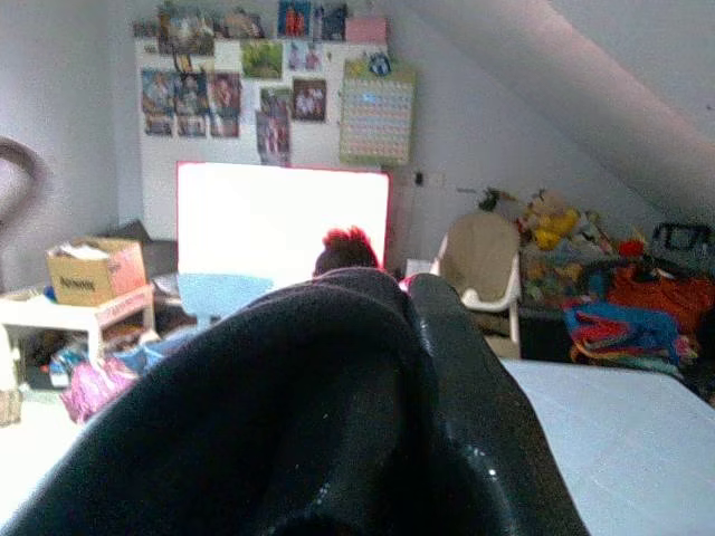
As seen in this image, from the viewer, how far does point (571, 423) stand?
542mm

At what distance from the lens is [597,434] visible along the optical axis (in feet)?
1.714

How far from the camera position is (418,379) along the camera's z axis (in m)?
0.065

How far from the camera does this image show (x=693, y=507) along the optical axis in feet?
1.347

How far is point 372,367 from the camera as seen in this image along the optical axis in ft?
0.203

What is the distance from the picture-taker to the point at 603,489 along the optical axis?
423 millimetres
